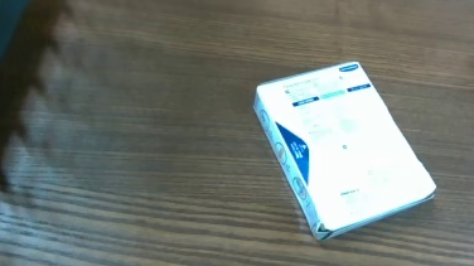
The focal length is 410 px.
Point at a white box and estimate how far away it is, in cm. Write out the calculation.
Location: (357, 174)
Opposite edges: (284, 170), (393, 119)
Span in pixels = sqrt((393 - 284)^2 + (170 - 119)^2) = 120 px
True span: about 8.0 cm
Distance = focal length * true span / span in pixels = 410 * 8.0 / 120 = 27.3 cm
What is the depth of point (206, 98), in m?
0.294
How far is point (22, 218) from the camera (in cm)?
24.1
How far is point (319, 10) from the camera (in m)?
0.350
